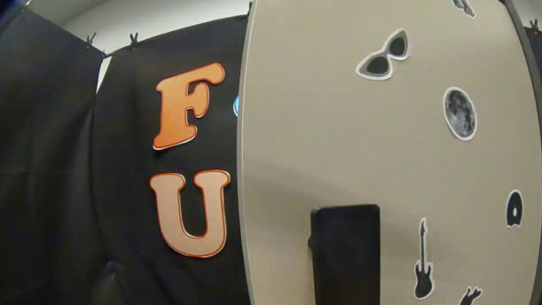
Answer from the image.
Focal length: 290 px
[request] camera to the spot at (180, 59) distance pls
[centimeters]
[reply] 105.3 cm
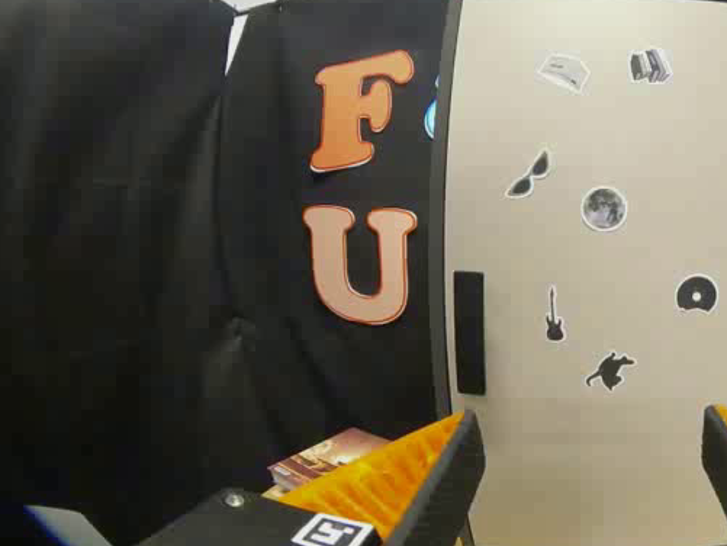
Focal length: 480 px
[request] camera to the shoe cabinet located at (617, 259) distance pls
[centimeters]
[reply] 39.8 cm
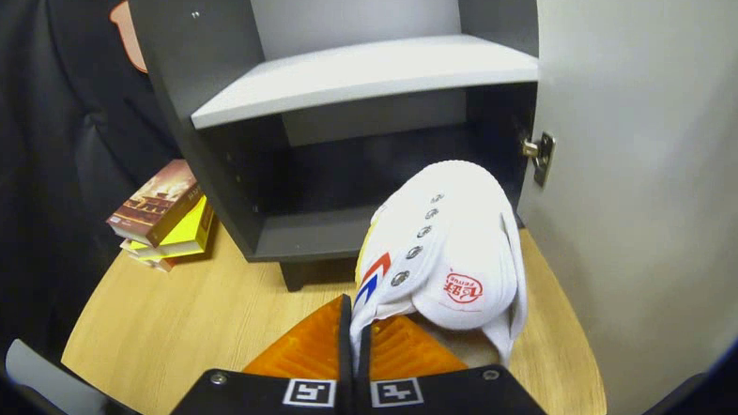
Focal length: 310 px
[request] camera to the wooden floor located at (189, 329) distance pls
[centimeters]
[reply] 42.9 cm
